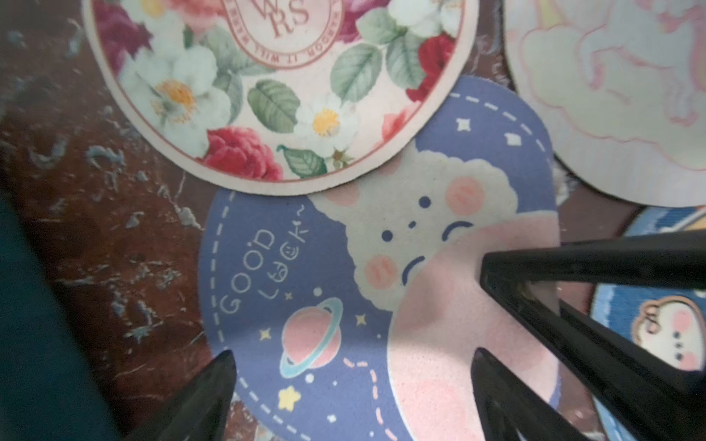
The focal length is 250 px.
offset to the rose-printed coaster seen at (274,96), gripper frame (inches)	left by 1.4, up by 3.3 and forward by 2.6
